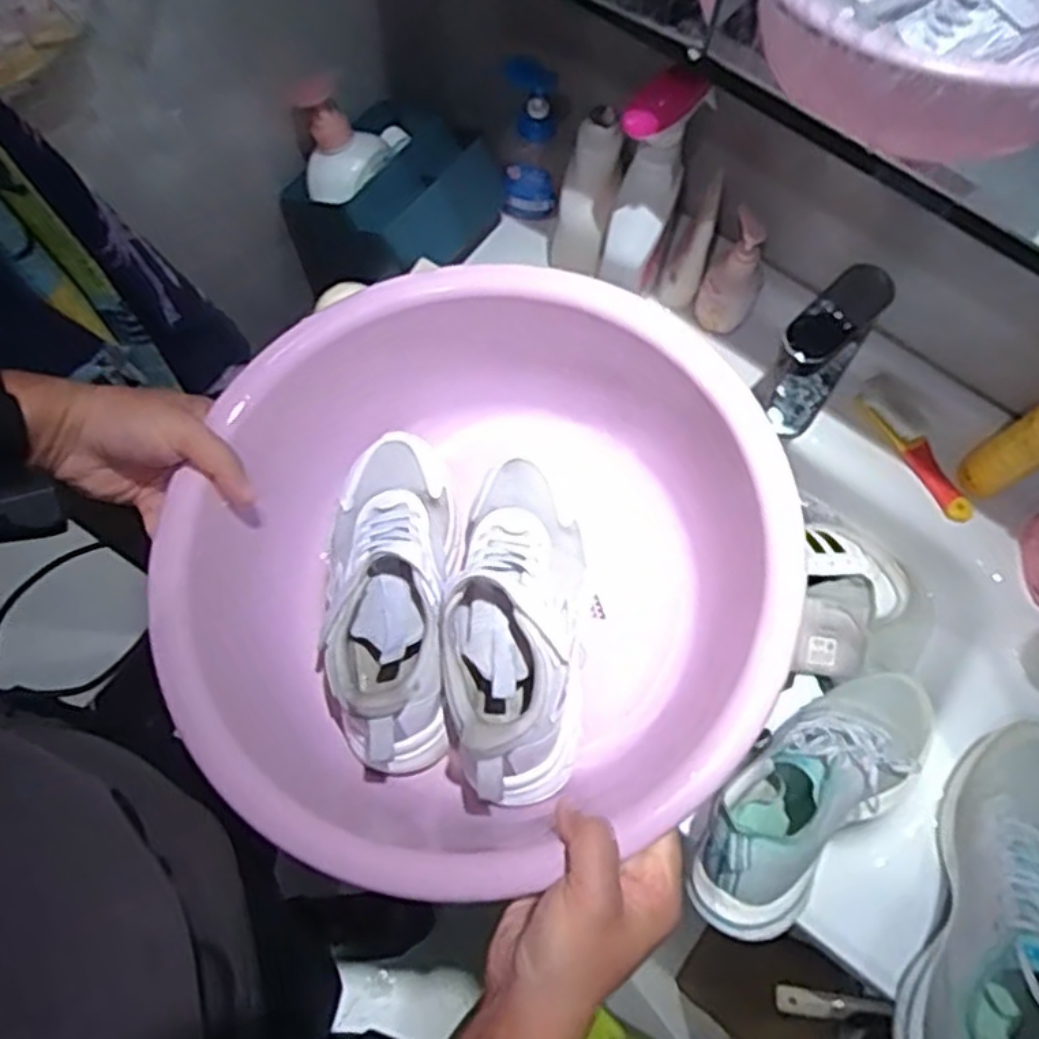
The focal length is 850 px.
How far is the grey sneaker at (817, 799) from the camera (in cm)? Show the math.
Edges: (909, 676), (705, 921)
Real size across the line of sight ≈ 25.5 cm
Size in the image = √((909 - 705)² + (921 - 676)²) = 319 px
Depth = focal length × real size / size in the image = 850 × 25.5 / 319 = 67.9 cm
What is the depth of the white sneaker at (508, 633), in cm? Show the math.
Edges: (530, 461), (497, 805)
Real size across the line of sight ≈ 23.2 cm
Size in the image = √((530 - 497)² + (805 - 461)²) = 346 px
Depth = focal length × real size / size in the image = 850 × 23.2 / 346 = 57.0 cm
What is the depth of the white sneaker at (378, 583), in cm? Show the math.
Edges: (391, 432), (380, 774)
Real size across the line of sight ≈ 23.6 cm
Size in the image = √((391 - 380)² + (774 - 432)²) = 342 px
Depth = focal length × real size / size in the image = 850 × 23.6 / 342 = 58.7 cm
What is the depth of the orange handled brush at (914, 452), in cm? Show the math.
Edges: (869, 379), (967, 521)
Real size across the line of sight ≈ 16.7 cm
Size in the image = √((967 - 869)² + (521 - 379)²) = 173 px
Depth = focal length × real size / size in the image = 850 × 16.7 / 173 = 82.1 cm
